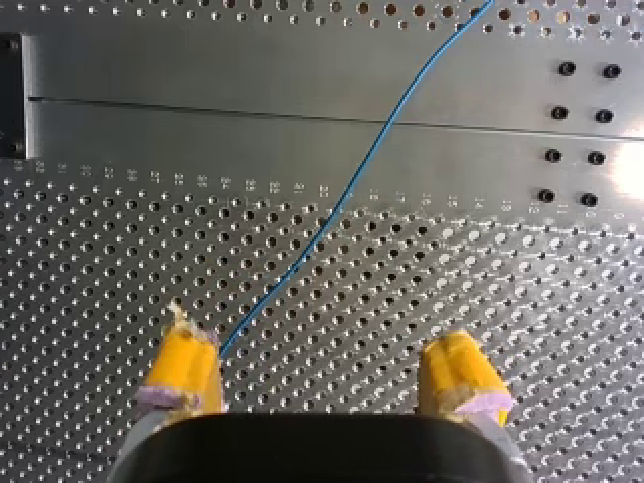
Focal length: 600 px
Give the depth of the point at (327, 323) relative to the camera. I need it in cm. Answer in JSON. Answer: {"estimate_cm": 49.9}
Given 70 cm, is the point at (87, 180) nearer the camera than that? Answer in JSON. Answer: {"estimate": true}
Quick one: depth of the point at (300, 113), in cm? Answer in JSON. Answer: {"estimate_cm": 46.9}
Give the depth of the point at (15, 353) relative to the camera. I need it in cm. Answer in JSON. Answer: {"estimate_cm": 54.6}
